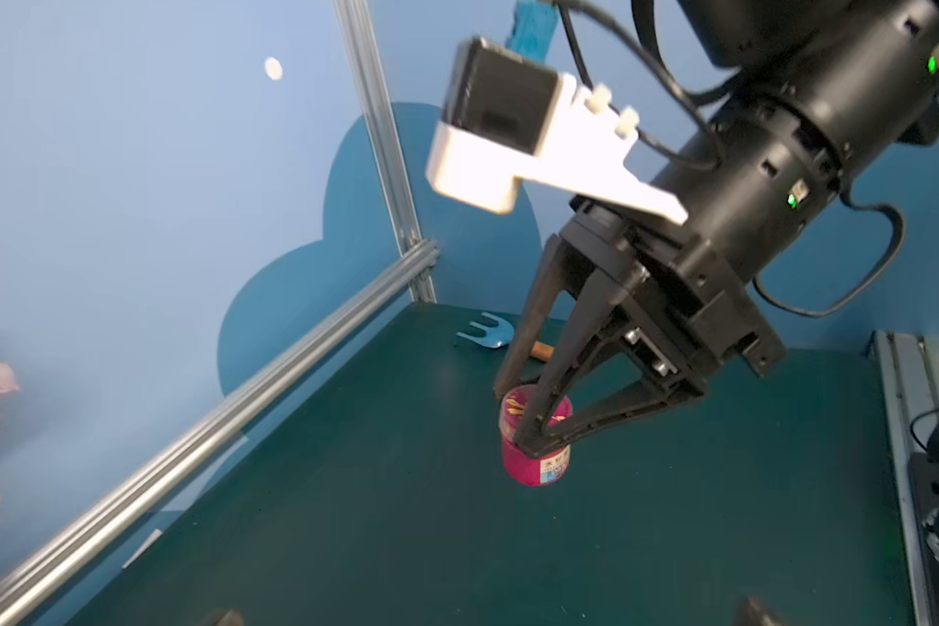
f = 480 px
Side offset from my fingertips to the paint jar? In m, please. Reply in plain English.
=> The lateral offset of the paint jar from the gripper fingertips is 0.022 m right.
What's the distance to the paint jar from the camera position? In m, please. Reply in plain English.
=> The z-distance from the camera to the paint jar is 0.213 m.
